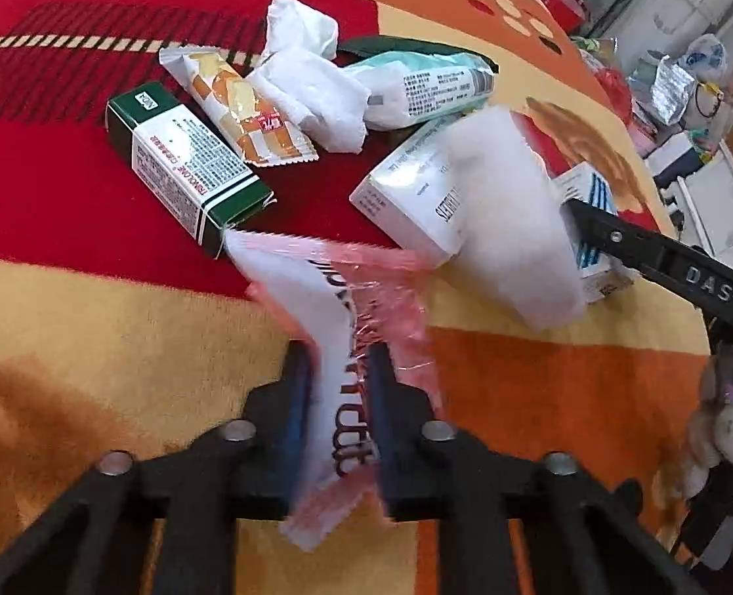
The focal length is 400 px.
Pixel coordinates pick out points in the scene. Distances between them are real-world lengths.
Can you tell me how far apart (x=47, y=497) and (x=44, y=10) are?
0.26 meters

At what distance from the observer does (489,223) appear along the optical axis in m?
0.15

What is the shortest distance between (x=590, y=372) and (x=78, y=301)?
0.22 meters

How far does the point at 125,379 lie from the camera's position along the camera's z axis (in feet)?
0.35

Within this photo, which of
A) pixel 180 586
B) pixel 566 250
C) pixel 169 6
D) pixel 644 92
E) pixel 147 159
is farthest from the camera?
pixel 644 92

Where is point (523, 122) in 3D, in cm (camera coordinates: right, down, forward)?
(11.4, -12.0, 25.1)

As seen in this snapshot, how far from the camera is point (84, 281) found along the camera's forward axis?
0.360 ft

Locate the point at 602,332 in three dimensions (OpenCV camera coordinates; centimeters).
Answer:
(13.1, 2.2, 19.7)

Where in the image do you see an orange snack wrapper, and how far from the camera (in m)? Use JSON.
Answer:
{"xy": [243, 106], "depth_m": 0.133}

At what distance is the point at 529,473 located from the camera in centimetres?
7.5

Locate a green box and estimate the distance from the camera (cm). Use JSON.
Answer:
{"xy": [184, 165], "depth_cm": 11.8}

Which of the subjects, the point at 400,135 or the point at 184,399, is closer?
the point at 184,399

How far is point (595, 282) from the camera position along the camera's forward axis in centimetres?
18.5

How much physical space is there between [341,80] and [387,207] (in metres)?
0.05

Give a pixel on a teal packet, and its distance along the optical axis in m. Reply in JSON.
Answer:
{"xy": [427, 83], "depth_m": 0.145}

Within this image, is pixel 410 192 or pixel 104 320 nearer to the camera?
pixel 104 320

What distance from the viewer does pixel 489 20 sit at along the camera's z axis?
32.3 cm

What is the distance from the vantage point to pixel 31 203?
108mm

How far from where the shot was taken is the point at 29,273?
101 millimetres

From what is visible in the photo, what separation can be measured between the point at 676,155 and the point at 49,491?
220.6 centimetres
